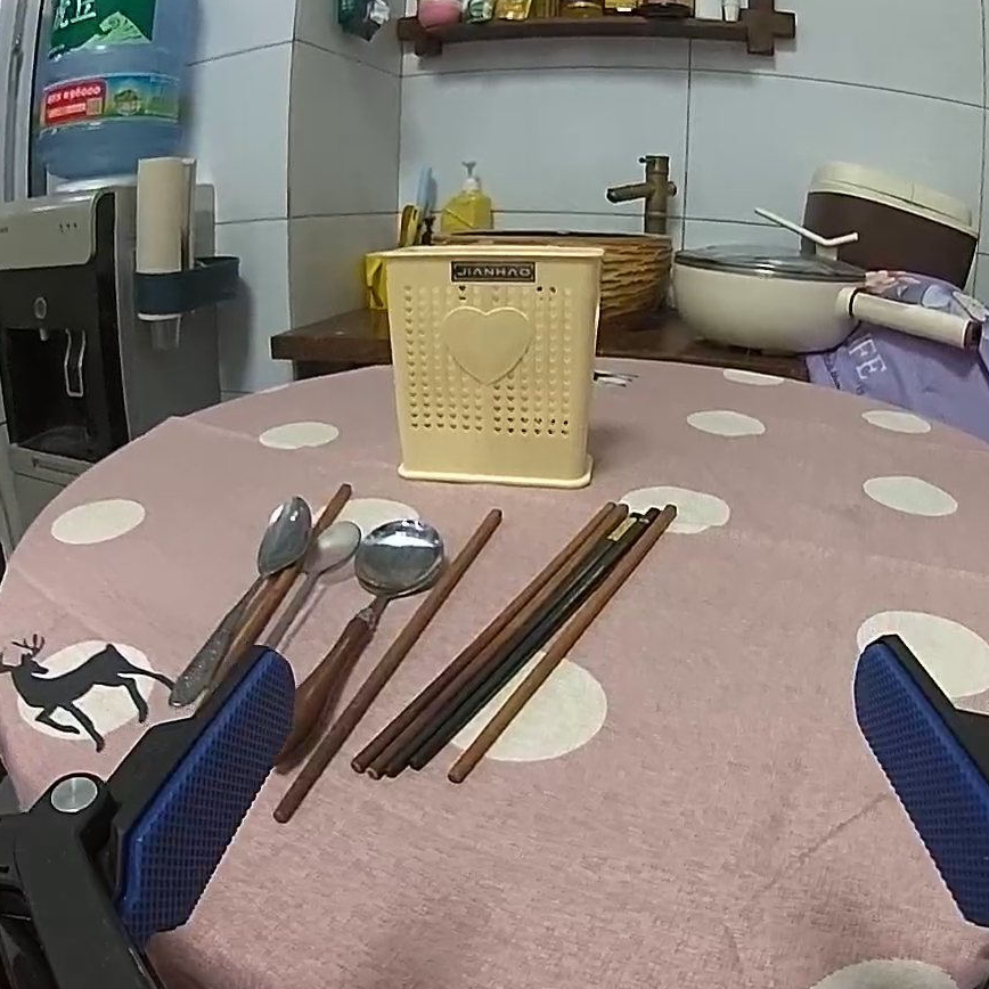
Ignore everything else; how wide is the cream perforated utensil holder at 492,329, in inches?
5.2 in
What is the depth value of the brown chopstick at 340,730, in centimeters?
23.2 cm
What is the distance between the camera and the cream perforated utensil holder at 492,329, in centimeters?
43.3 cm
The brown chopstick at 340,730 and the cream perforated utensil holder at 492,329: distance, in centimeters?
27.0 cm
